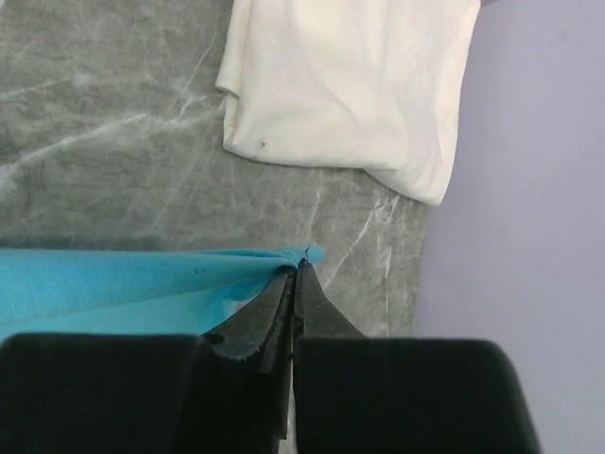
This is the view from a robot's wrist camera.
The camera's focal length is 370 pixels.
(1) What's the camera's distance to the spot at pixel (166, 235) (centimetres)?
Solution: 23.6
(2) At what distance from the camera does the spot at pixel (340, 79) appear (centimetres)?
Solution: 28.7
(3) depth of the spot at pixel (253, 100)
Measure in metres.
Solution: 0.241
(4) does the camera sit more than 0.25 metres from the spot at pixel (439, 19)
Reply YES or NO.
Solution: YES
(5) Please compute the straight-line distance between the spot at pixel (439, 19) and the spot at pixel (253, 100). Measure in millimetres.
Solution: 231
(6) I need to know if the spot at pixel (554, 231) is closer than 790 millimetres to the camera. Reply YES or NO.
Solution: YES
